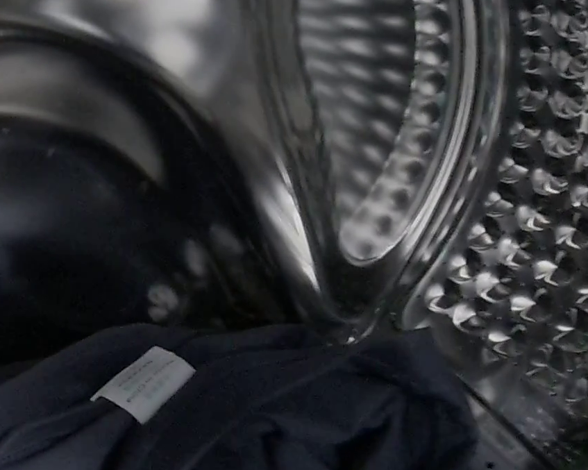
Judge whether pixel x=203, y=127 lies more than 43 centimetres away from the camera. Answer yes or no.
no
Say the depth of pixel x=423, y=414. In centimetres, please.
It's 14.3 centimetres away.
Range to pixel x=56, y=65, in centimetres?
Estimated at 13.3 centimetres.
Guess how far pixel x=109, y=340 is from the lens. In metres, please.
Maybe 0.128 metres.
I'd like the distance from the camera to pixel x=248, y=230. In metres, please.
Its depth is about 0.204 metres.
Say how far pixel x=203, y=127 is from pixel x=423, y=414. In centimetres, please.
It comes to 16.1 centimetres.
